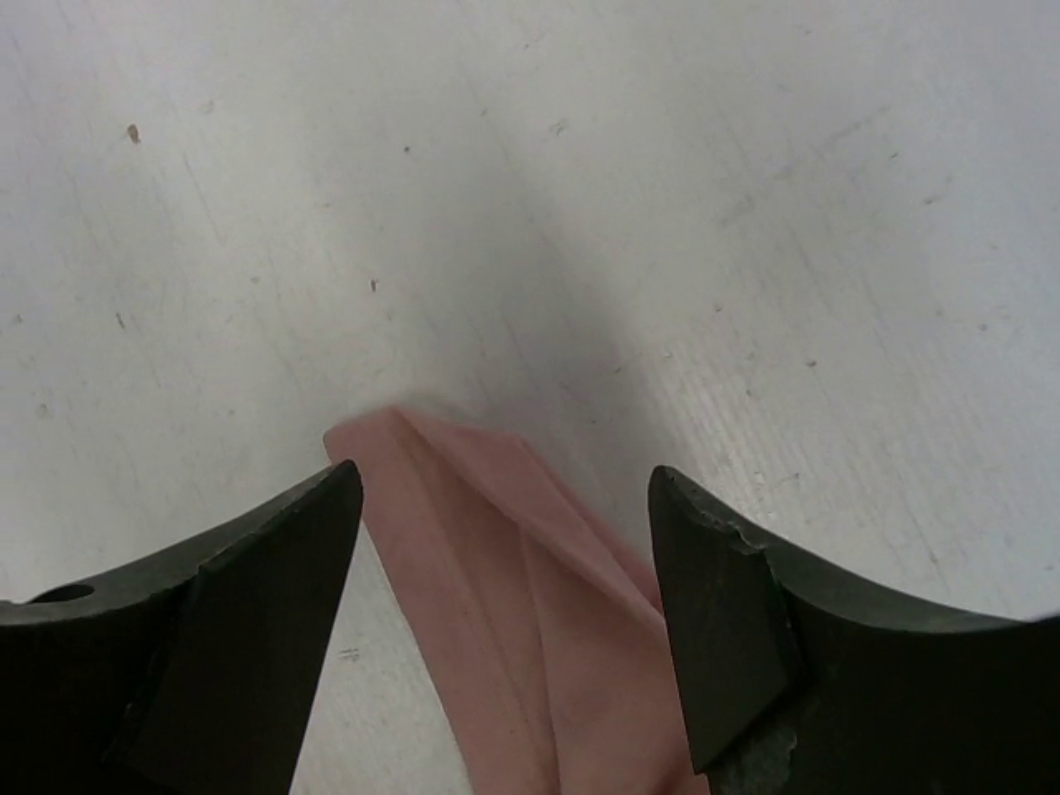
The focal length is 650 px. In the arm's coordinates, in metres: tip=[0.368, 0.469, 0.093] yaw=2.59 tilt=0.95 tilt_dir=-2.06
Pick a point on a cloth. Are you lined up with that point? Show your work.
Cloth: at (532, 608)
Going straight down, the gripper lands at: (529, 470)
Error right in the picture ≈ 0.001 m
Error up in the picture ≈ -0.047 m
Picture right, in the arm's axes = (cos(yaw), sin(yaw)) = (cos(2.59), sin(2.59)) = (-0.852, 0.524)
Picture up, in the arm's axes = (-sin(yaw), cos(yaw)) = (-0.524, -0.852)
Move = error right · picture right + error up · picture up = 0.001 · (-0.852, 0.524) + (-0.047) · (-0.524, -0.852) = (0.024, 0.041) m
Goal = tip + move = (0.368, 0.469) + (0.024, 0.041) = (0.392, 0.510) m
Length of the move = √(0.024² + 0.041²) = 0.048 m
Lined up (within 0.02 m)? 0.048 ≥ 0.02, so no
